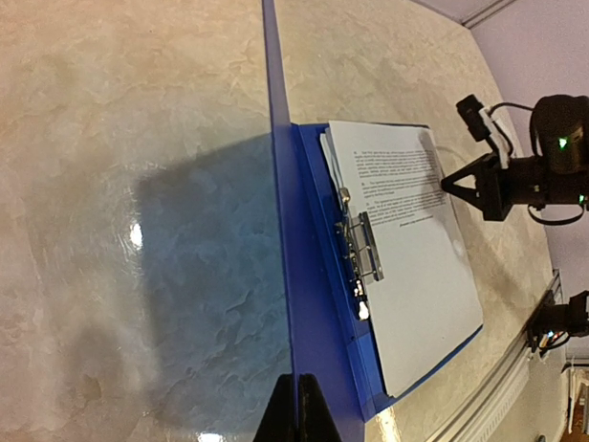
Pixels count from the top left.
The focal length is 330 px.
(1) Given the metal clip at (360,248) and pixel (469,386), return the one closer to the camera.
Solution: Should be the metal clip at (360,248).
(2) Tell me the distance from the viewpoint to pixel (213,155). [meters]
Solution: Maybe 0.271 m.
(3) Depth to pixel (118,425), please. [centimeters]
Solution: Around 18.6 cm.
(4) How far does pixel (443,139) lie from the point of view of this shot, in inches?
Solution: Roughly 18.3 in.
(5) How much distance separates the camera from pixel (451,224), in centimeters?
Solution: Maybe 41.7 cm.
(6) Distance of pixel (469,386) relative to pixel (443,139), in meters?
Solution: Straight line: 0.380 m.
